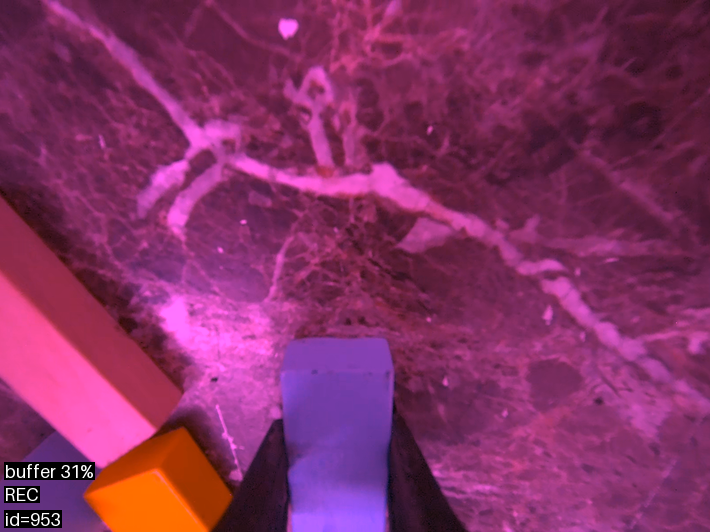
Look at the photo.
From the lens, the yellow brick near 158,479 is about 8.4 centimeters away.
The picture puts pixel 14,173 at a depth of 7.3 centimeters.
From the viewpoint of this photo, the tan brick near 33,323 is 7.0 centimeters away.
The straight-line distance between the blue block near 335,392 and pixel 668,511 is 12.7 centimeters.
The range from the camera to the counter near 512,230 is 8.0 centimeters.
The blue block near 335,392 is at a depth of 7.6 centimeters.
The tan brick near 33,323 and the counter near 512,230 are 12.3 centimeters apart.
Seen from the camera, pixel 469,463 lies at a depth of 10.3 centimeters.
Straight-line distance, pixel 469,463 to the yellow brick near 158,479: 9.8 centimeters.
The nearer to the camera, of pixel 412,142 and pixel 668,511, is pixel 412,142.
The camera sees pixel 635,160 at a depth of 7.5 centimeters.
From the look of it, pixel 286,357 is 7.8 centimeters from the camera.
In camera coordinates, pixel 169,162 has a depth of 7.3 centimeters.
